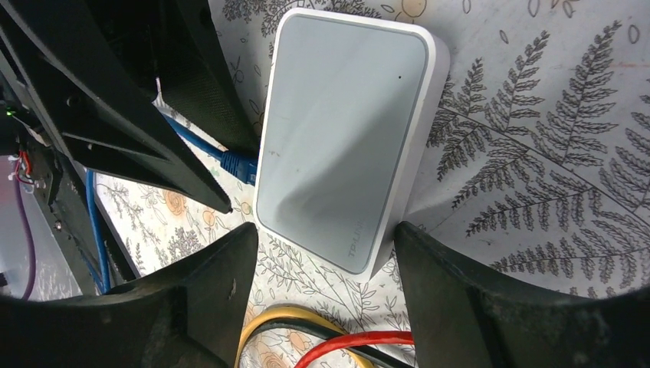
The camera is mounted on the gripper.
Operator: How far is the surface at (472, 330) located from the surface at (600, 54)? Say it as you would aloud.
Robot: Ten centimetres.
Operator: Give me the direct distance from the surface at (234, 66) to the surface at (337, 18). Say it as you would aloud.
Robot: Nine centimetres.
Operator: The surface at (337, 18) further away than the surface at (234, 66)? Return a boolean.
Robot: False
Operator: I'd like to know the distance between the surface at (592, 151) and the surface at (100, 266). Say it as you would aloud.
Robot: Forty-three centimetres.
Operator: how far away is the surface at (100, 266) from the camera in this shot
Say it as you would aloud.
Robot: Thirty-six centimetres.
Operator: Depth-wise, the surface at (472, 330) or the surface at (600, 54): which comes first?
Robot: The surface at (472, 330).
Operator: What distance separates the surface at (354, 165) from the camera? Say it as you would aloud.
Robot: Thirteen centimetres.
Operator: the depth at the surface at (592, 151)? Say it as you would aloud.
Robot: Eleven centimetres.
